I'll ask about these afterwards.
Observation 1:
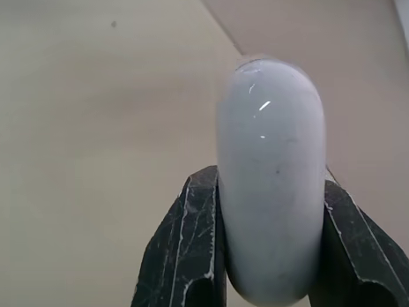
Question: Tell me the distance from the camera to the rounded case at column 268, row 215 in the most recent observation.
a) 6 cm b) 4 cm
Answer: a) 6 cm

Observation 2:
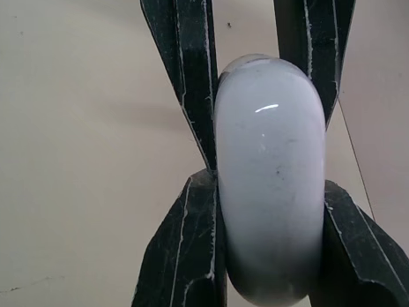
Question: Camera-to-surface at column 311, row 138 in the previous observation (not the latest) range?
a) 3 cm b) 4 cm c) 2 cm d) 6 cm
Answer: d) 6 cm

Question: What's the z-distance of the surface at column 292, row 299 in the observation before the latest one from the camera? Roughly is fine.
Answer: 7 cm

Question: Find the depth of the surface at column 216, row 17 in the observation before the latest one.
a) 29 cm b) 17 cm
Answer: a) 29 cm

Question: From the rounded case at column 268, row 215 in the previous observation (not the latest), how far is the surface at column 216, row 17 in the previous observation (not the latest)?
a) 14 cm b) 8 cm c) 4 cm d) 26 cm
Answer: d) 26 cm

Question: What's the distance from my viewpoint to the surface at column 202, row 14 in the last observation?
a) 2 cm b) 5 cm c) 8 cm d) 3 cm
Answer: c) 8 cm

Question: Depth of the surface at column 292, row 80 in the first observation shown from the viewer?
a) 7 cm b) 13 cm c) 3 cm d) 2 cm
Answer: a) 7 cm

